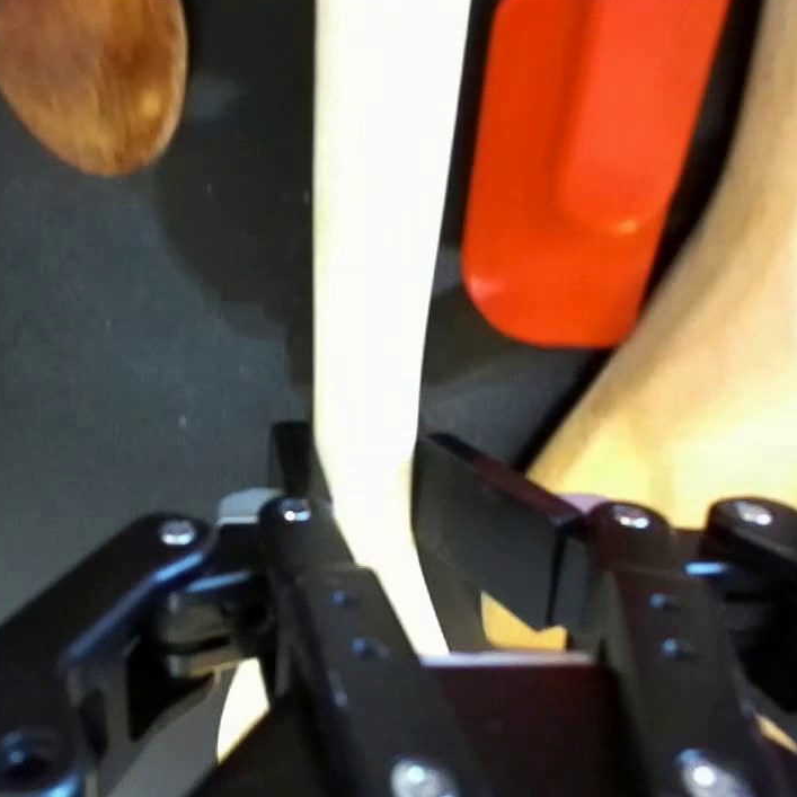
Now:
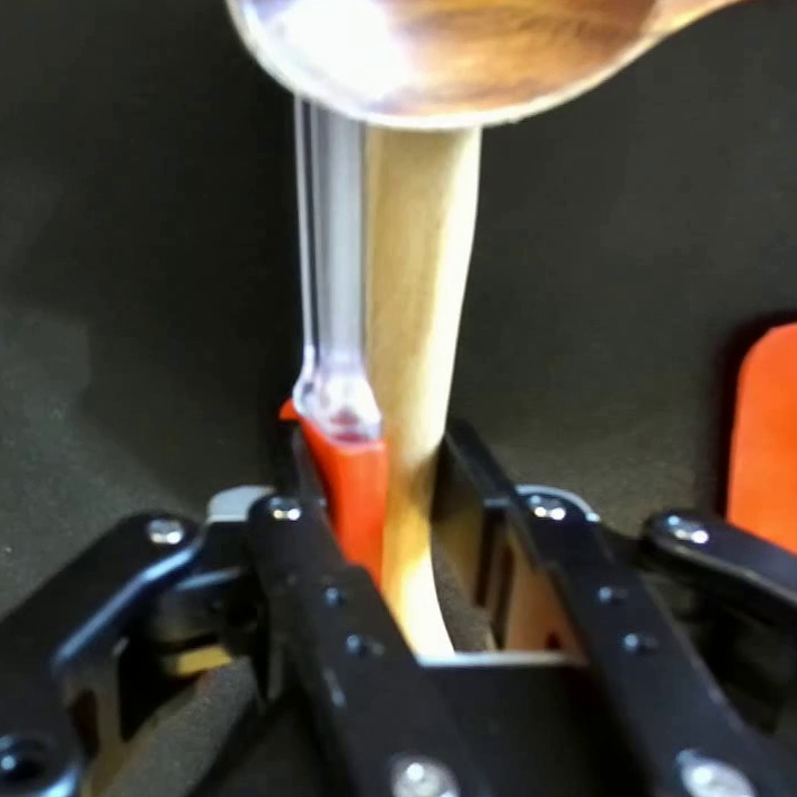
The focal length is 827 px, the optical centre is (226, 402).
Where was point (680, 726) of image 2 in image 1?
on the gripper
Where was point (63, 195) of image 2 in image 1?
out of view
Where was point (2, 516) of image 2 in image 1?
[206, 148]
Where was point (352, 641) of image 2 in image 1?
on the gripper
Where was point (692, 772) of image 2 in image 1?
on the gripper
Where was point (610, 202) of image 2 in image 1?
out of view
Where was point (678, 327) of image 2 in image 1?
out of view
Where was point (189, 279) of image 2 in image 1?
out of view
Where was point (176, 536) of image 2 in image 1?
on the gripper
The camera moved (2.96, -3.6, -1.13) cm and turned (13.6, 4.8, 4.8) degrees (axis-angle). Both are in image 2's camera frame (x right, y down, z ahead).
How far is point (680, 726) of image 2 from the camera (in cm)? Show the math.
Same point in image 1: it moves with the camera, so can't triangulate
Depth by eye ≈ 7.5 cm
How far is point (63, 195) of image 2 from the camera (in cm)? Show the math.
Same point in image 1: out of view, so can't triangulate
Depth by eye ≈ 16.3 cm
